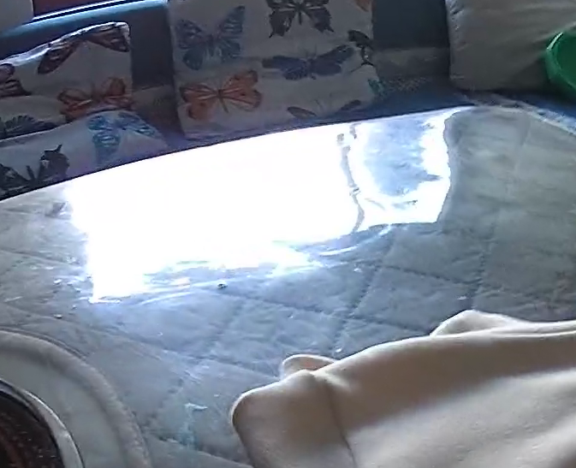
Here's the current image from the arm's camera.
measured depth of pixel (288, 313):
31 cm
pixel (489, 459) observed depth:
18 cm
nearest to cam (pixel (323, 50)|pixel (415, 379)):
pixel (415, 379)
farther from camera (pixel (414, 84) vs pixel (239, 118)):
pixel (414, 84)
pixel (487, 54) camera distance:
195 cm
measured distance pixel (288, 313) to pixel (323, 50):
161 cm
